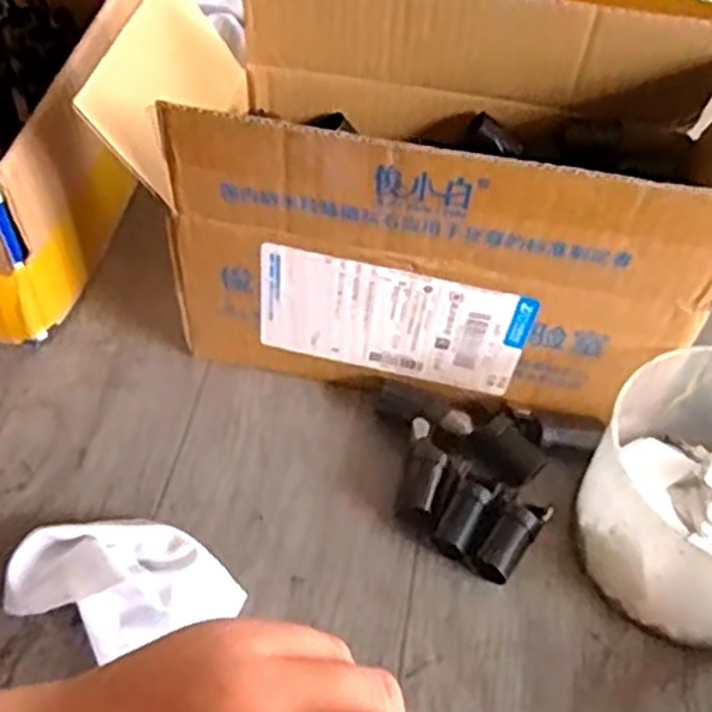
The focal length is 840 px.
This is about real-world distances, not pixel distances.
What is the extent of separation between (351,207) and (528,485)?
16.9 cm

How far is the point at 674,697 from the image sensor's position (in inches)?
14.21

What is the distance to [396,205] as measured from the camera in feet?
1.139

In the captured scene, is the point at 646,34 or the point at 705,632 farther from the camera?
the point at 646,34

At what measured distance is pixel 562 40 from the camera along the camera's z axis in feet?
1.340

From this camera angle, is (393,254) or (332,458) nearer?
(393,254)

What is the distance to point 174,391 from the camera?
44.7 cm

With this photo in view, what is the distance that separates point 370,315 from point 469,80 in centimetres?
13.6

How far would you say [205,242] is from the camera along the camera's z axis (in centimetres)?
38.8

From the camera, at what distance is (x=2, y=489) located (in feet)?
1.331

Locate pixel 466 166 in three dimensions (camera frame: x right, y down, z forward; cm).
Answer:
(4.3, -7.3, 32.6)

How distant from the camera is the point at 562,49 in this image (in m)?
0.412

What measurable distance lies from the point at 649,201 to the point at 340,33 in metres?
0.192

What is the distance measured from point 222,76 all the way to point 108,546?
241 mm

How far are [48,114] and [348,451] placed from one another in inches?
8.80

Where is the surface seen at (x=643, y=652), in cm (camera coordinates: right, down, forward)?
(12.9, 13.3, 37.3)

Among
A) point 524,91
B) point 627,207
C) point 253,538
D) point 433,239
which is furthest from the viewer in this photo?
point 524,91

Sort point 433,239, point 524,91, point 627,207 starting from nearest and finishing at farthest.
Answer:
1. point 627,207
2. point 433,239
3. point 524,91

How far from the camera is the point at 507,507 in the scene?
1.294 ft

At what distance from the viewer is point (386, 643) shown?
14.42 inches

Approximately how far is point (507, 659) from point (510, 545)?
0.050 meters

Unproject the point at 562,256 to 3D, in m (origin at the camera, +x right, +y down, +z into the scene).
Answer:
(0.086, -0.041, 0.352)

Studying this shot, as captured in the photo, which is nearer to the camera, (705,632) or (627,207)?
(627,207)
